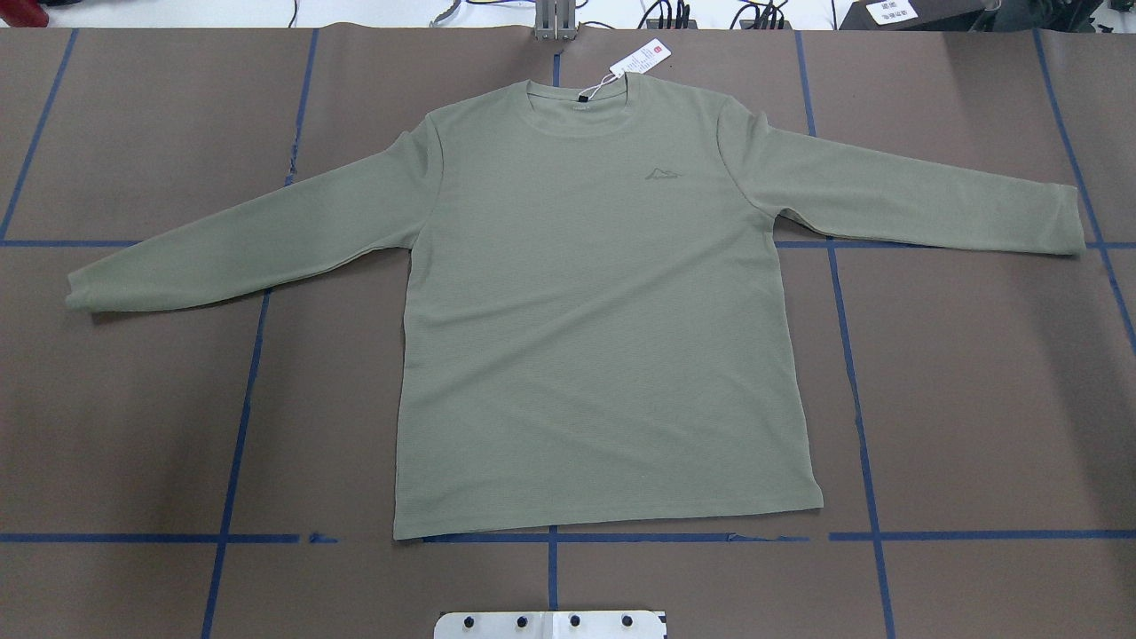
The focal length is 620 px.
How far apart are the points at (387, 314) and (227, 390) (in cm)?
22.7
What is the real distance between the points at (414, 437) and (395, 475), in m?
0.050
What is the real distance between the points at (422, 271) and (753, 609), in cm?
60.8
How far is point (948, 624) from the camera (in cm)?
73.1
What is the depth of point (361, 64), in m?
1.011
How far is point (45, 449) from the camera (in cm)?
78.6
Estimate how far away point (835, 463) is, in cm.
79.1
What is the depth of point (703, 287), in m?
0.871
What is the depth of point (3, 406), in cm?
79.7
